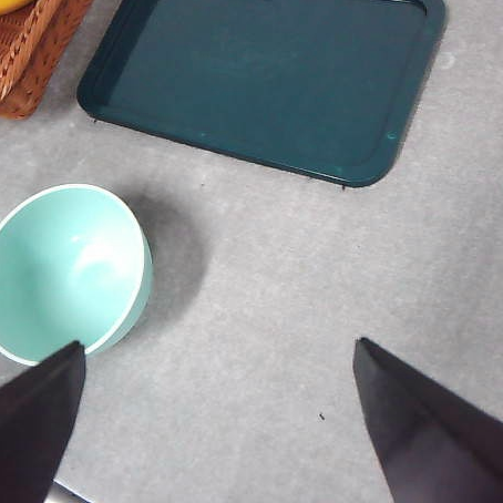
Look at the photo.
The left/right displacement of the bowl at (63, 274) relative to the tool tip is 11.8 cm left.
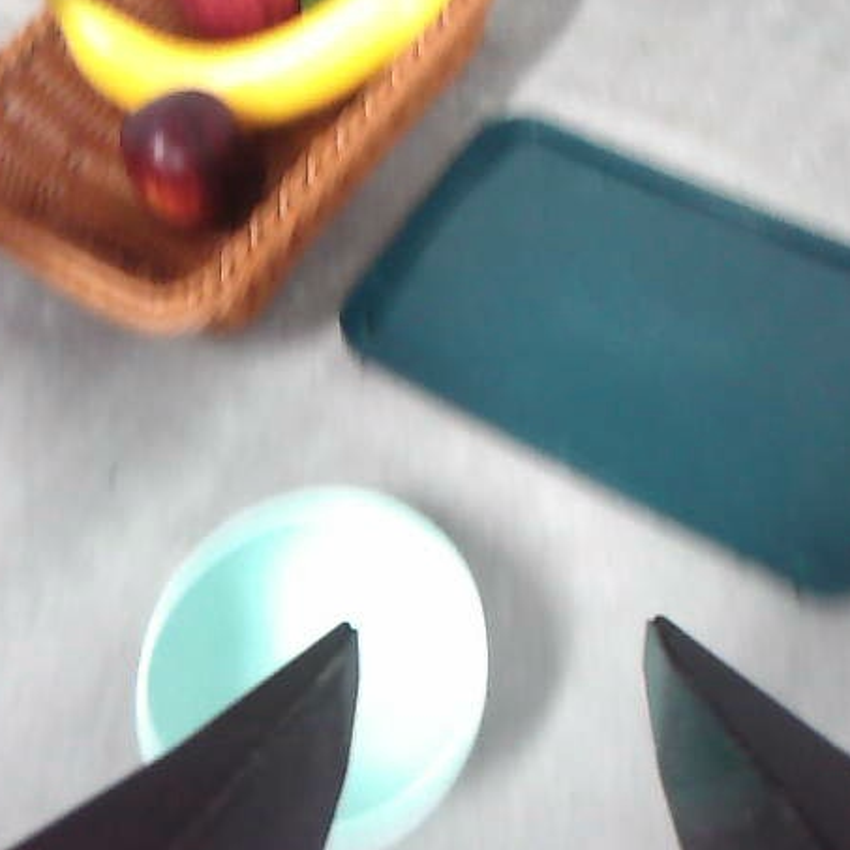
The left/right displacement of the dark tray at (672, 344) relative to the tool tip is 7.8 cm right.
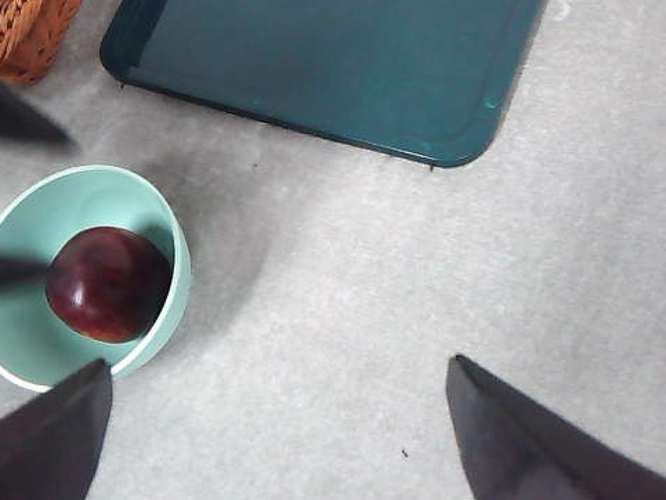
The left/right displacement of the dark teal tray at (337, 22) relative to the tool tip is 3.7 cm right.
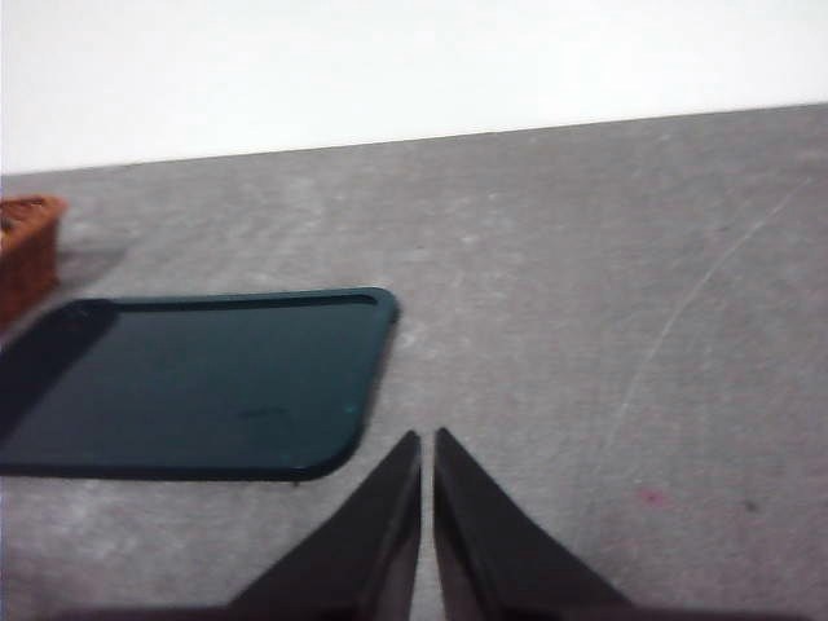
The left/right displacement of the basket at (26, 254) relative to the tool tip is 29.7 cm left.
